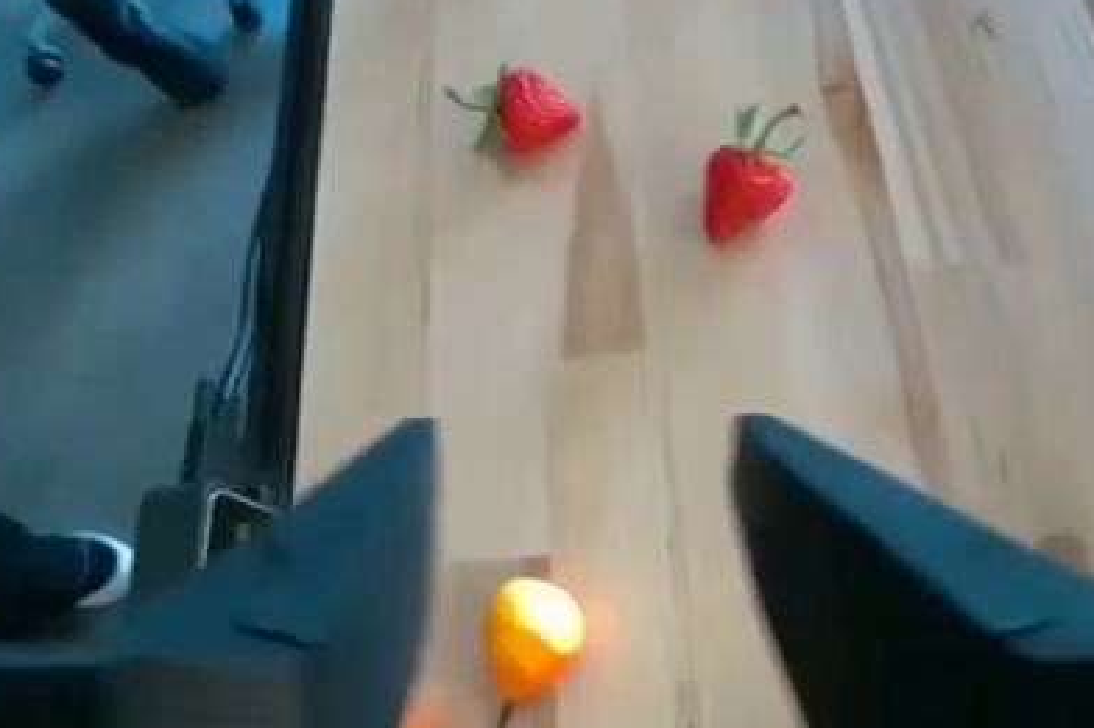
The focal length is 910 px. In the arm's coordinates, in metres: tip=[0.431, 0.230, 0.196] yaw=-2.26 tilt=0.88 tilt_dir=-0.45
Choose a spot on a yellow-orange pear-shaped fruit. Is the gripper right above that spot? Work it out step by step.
Yellow-orange pear-shaped fruit: at (534, 626)
Spot straight below the gripper: (729, 641)
Gap right in the image ≈ -0.053 m
Gap up in the image ≈ 0.003 m
Image right, in the arm's axes = (cos(yaw), sin(yaw)) = (cos(-2.26), sin(-2.26)) = (-0.636, -0.772)
Image up, in the arm's axes = (-sin(yaw), cos(yaw)) = (0.772, -0.636)
Move = gap right × image right + gap up × image up = -0.053 × (-0.636, -0.772) + 0.003 × (0.772, -0.636) = (0.036, 0.039) m
Target = tip + move = (0.431, 0.230) + (0.036, 0.039) = (0.467, 0.269) m
Length of the move = √(0.036² + 0.039²) = 0.053 m
Lined up (within 0.02 m)? 0.053 ≥ 0.02, so no
